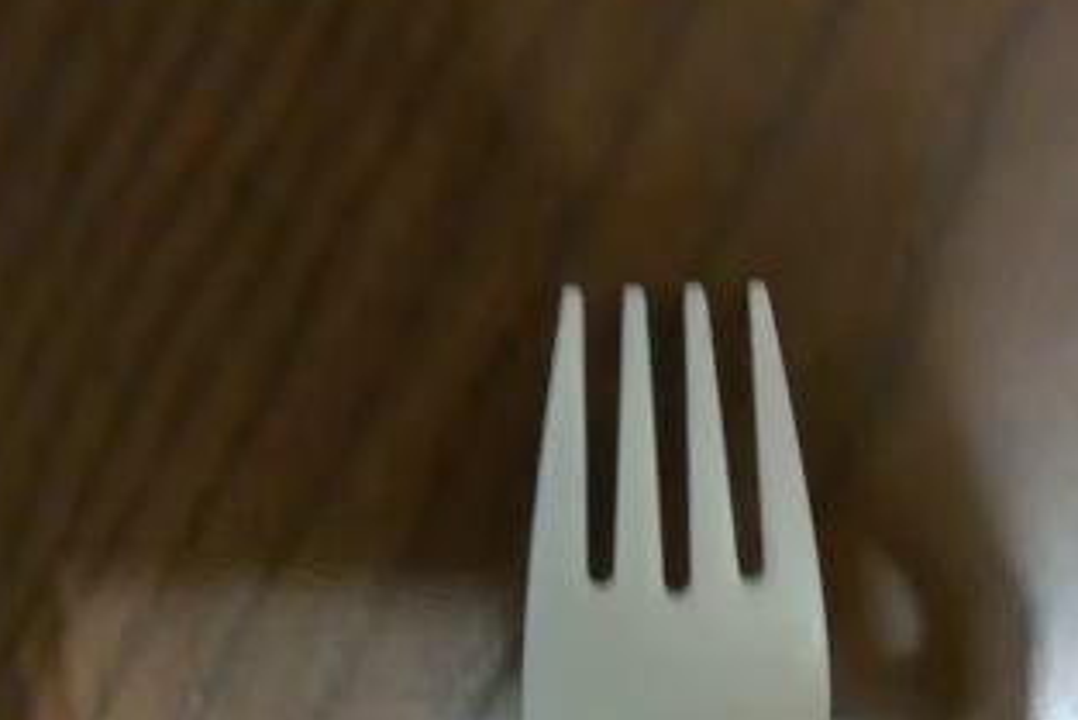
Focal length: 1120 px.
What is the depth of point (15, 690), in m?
0.105
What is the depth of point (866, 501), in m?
0.099
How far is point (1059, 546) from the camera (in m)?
0.101
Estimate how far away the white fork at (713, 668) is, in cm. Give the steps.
Real span ≈ 2.5 cm
Endpoints: (525, 668), (824, 668)
Span in pixels = 824 - 525 = 299 px
Distance from the camera = focal length * real span / span in pixels = 1120 * 2.5 / 299 = 9.4 cm
